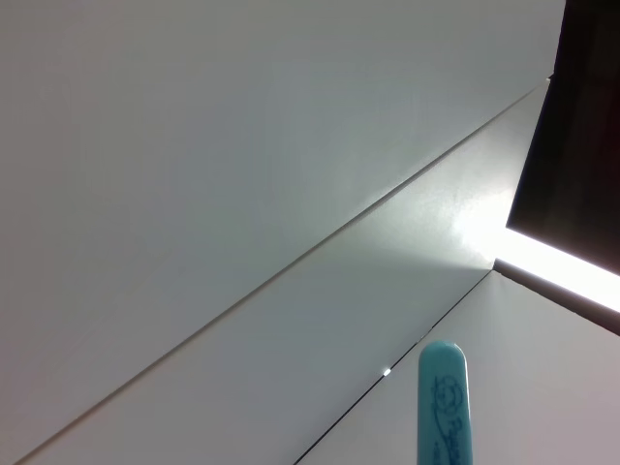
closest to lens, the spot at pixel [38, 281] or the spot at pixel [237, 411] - the spot at pixel [38, 281]
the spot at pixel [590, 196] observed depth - 292 cm
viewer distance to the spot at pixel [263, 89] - 45 cm
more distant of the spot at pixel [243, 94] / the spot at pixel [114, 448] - the spot at pixel [114, 448]
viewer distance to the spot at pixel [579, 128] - 279 cm
